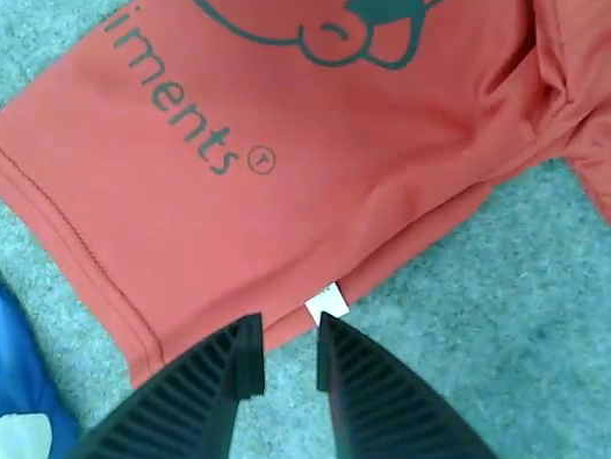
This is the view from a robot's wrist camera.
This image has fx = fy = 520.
How far is point column 239, row 152 from where the picture was taken? -> About 22.0 centimeters.
Give me the range from the camera to point column 414, row 294. -> About 22.5 centimeters.
how much further is point column 4, row 14 than point column 371, row 381 from the cam -> About 11.5 centimeters.
Point column 561, row 12 is how far from the camera? -> About 20.2 centimeters.
Tell me the distance between point column 371, row 381 and point column 148, row 165. -> About 15.5 centimeters.
From the camera, how far is point column 592, row 428? -> About 22.9 centimeters.
If I'm looking through this camera, how far away is point column 148, row 165? -> About 22.3 centimeters.
